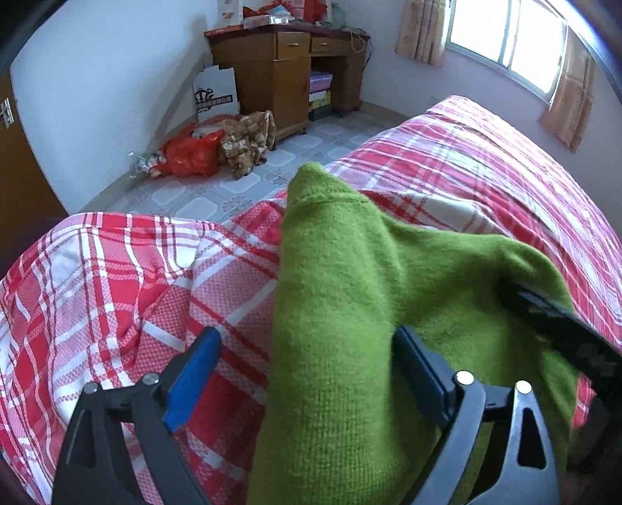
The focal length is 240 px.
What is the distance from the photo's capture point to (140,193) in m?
1.050

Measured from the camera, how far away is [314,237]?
0.099m

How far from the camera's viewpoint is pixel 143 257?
194mm

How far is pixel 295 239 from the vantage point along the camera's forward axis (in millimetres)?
102

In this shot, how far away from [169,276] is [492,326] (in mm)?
257

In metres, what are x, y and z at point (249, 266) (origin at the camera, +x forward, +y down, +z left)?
(0.142, 0.001, 0.033)

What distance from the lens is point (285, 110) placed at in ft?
3.752

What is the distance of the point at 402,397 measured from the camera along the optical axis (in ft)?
0.254

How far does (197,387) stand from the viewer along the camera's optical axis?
0.079 metres

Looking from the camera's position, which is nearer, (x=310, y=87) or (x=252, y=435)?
(x=252, y=435)

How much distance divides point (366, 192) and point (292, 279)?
0.118 meters

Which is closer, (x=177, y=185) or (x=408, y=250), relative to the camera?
(x=408, y=250)

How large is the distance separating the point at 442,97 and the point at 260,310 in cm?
201.5

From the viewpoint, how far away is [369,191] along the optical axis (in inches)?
7.00

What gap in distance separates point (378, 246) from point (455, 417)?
8.2cm

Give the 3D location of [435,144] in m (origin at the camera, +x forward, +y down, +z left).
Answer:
(0.265, -0.169, -0.184)

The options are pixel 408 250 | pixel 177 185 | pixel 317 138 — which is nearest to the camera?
pixel 408 250
